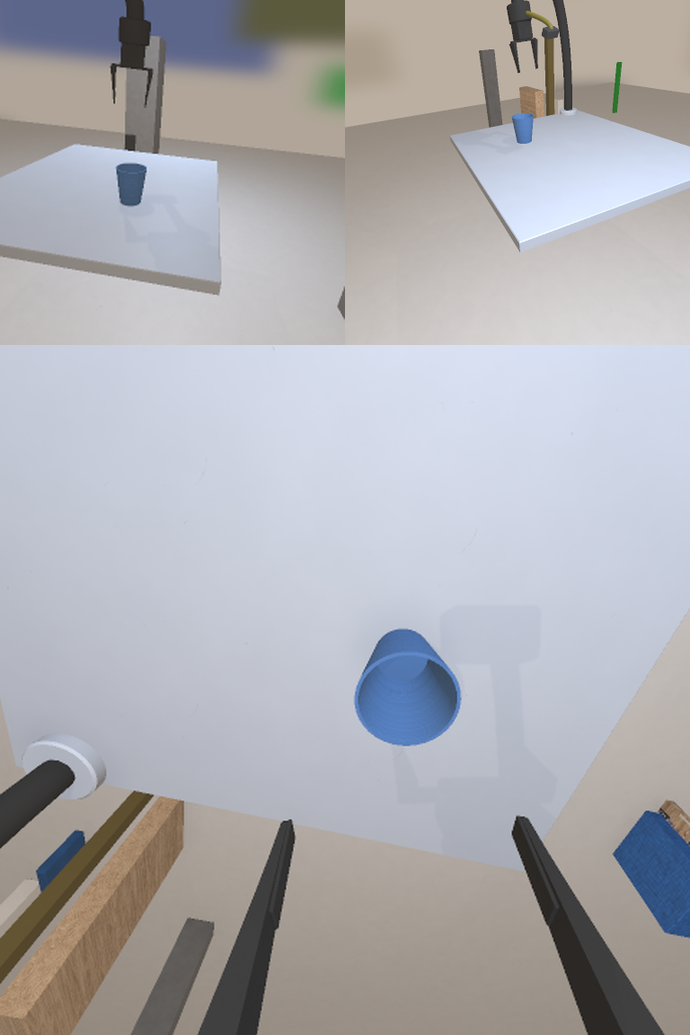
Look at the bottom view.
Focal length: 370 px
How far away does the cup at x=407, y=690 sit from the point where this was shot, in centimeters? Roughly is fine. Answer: 37
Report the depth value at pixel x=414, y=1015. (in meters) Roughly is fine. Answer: 2.21
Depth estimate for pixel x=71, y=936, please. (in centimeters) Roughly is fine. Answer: 106
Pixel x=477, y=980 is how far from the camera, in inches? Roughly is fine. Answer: 78
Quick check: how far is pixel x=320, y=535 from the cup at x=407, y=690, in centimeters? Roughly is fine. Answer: 17
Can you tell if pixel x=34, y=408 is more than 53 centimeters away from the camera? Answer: no
